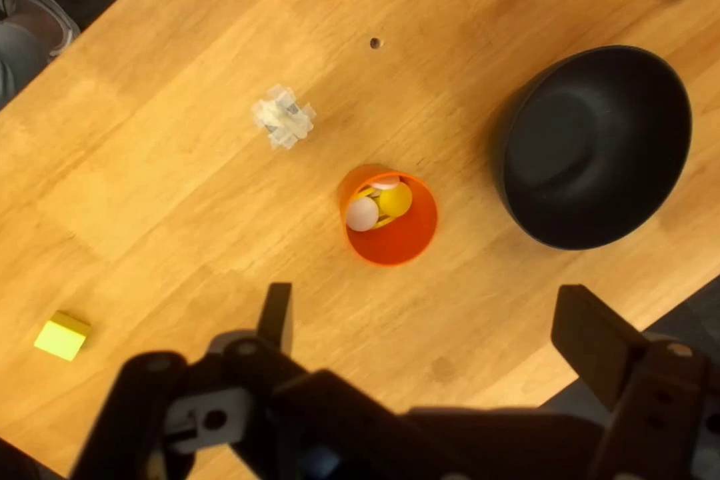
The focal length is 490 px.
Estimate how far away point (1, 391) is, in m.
0.477
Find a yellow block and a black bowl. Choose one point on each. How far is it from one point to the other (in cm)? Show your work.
Yellow block: at (62, 335), depth ≈ 43.8 cm
Black bowl: at (597, 147), depth ≈ 46.3 cm
Difference in the image plane ≈ 52.2 cm
Depth difference = 46.3 − 43.8 = 2.5 cm
Distance = √(difference in the image plane² + depth difference²) = √(52.2² + 2.5²) = 52.3 cm
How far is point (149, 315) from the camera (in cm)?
47.2
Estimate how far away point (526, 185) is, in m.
0.471
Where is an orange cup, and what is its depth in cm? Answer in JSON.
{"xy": [397, 241], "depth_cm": 41.2}
